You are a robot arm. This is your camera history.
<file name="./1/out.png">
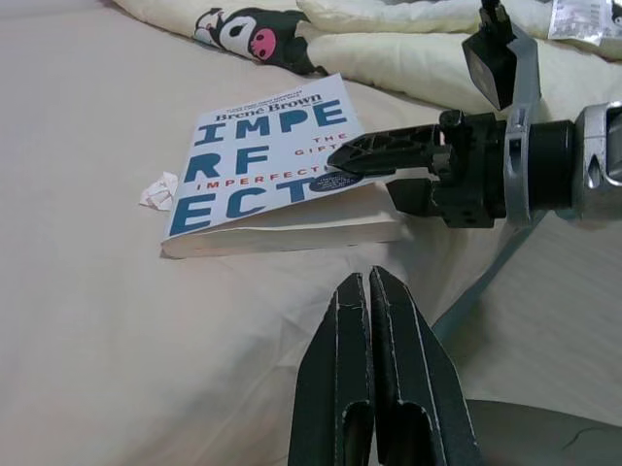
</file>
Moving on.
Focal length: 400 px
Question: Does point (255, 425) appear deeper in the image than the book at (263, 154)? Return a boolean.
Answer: False

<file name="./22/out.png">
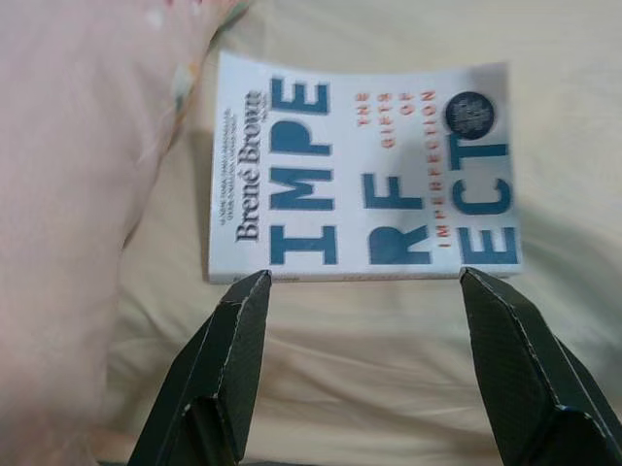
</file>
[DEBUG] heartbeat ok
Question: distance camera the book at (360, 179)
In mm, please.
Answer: 247mm

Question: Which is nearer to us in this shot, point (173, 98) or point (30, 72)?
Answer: Point (30, 72)

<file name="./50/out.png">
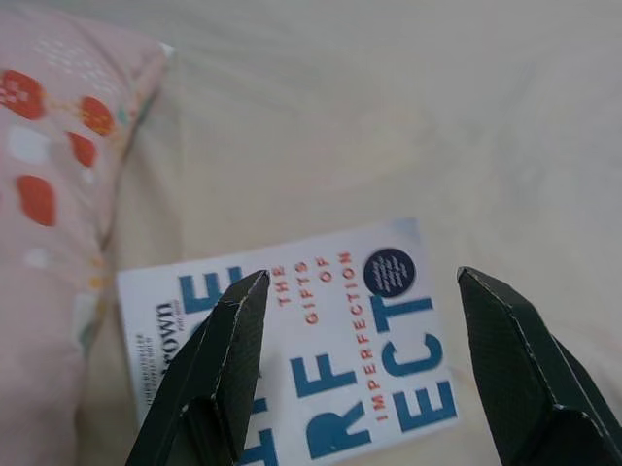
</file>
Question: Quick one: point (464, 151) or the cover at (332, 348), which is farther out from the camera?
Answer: Point (464, 151)

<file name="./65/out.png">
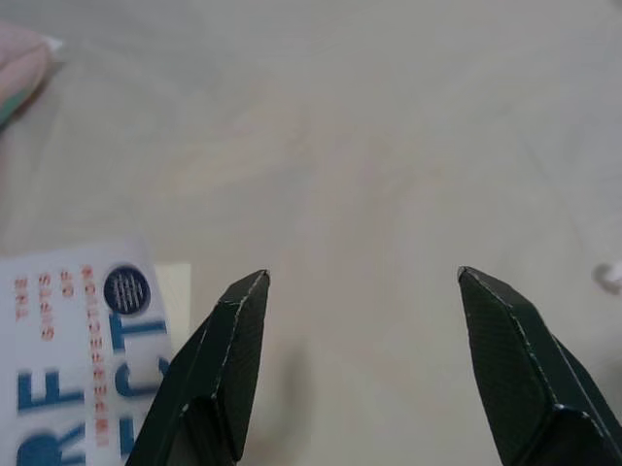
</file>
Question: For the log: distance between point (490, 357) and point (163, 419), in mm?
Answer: 67mm

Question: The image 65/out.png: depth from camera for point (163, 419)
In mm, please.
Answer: 63mm

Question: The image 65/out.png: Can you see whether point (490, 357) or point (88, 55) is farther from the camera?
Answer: Point (88, 55)

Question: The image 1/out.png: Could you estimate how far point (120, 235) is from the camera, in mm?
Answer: 248mm

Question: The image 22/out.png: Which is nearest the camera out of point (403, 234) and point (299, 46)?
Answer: Point (403, 234)

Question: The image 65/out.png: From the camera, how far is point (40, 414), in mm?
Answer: 230mm

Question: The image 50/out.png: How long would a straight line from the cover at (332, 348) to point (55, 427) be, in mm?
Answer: 152mm

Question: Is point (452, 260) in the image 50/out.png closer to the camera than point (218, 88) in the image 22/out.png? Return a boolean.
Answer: False

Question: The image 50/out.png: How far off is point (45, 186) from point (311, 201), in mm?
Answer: 210mm

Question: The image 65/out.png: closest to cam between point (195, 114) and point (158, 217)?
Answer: Point (158, 217)

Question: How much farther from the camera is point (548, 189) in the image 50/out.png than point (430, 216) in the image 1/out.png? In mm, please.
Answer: 131mm

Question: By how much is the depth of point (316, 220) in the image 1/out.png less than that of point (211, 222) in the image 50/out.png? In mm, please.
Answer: 111mm

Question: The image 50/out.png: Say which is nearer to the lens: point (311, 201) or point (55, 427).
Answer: Point (55, 427)

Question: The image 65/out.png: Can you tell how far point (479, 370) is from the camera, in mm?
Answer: 93mm

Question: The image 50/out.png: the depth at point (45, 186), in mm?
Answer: 239mm

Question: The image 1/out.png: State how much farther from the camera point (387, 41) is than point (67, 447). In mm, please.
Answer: 300mm

